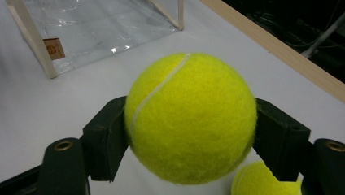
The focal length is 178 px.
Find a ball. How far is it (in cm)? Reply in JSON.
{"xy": [191, 118], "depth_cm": 6.7}
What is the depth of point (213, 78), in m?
0.07
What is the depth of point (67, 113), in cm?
22.6
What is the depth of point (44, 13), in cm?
33.2
